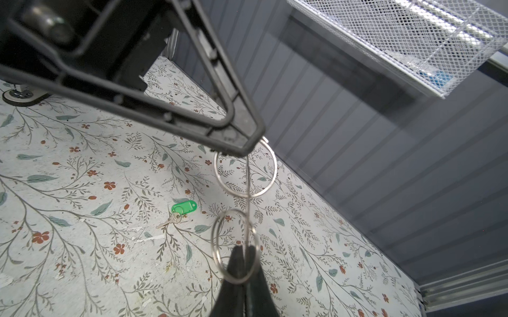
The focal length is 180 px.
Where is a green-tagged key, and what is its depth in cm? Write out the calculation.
Position in the image: (186, 207)
Endpoints: (171, 211), (196, 204)
Span in pixels = √((196 − 171)² + (211 − 204)²) = 26 px
Real span ≈ 4.6 cm
Depth = focal length × real span ÷ span in pixels = 180 × 4.6 ÷ 26 = 31.8 cm
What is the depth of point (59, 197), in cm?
25.8
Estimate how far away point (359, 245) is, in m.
0.496
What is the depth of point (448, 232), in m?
0.456
